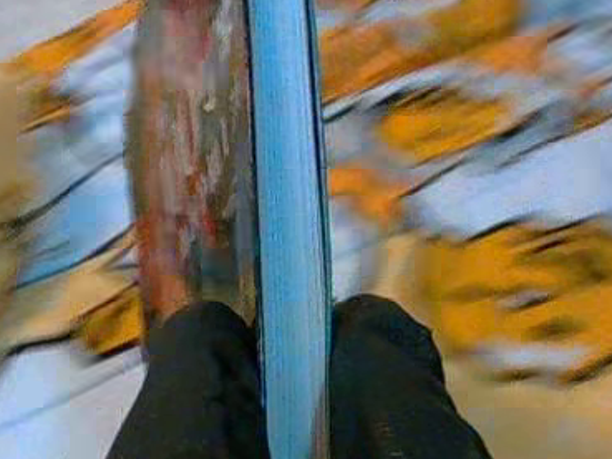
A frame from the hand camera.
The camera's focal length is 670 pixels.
Input: In terms of depth, which comes first from the camera: pixel (490, 372) or pixel (528, 123)?
Output: pixel (490, 372)
Input: In terms of depth, which comes first from the camera: pixel (60, 141) or pixel (257, 135)?
Output: pixel (257, 135)
Input: In terms of depth, which comes first from the camera: pixel (246, 115) or pixel (514, 270)?
Output: pixel (246, 115)
Input: Taking depth into account, what's the distance between pixel (60, 141) and pixel (257, 135)? Give it in cm.
Output: 44.8 cm
Input: Along the viewing direction, how far away is pixel (83, 318)? Give it in cm.
Output: 31.1 cm
